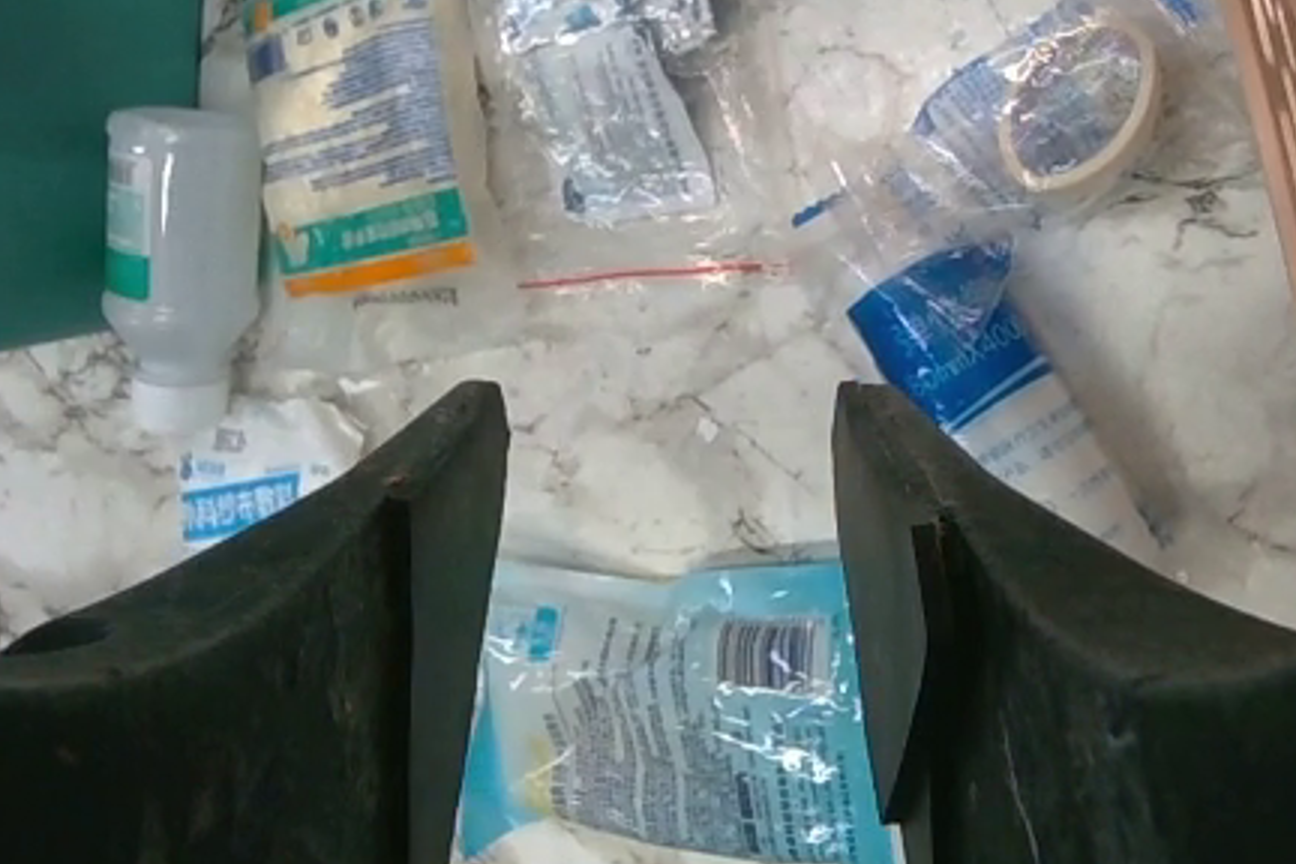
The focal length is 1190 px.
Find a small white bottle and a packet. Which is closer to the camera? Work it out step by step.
Small white bottle: at (187, 166), depth ≈ 34.7 cm
Packet: at (667, 712), depth ≈ 29.6 cm
Comparison: 29.6 < 34.7
Answer: packet
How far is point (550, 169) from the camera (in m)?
0.317
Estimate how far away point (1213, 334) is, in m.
0.240
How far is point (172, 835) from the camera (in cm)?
5.7
